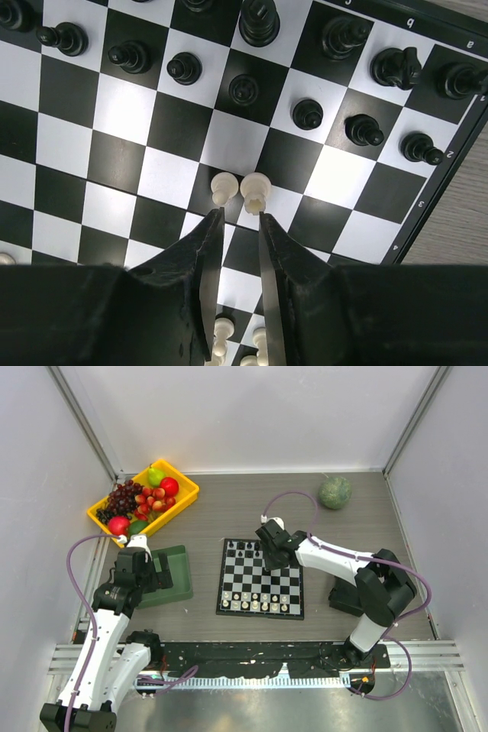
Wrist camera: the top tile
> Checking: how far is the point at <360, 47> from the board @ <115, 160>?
14.5 cm or so.
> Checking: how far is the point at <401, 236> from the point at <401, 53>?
10.7 cm or so.
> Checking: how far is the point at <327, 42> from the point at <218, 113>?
6.3 cm or so.
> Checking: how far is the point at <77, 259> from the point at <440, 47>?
24.7 cm or so.
